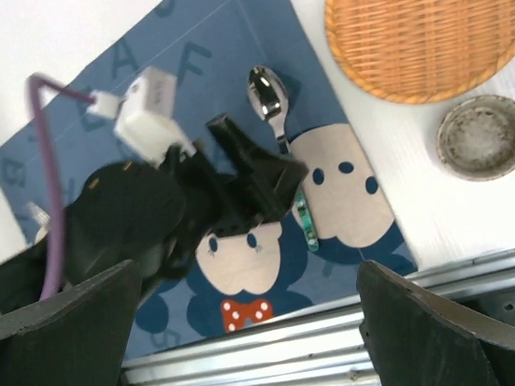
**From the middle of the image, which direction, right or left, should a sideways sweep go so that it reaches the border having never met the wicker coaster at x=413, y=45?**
left

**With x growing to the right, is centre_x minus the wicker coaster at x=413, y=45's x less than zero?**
yes

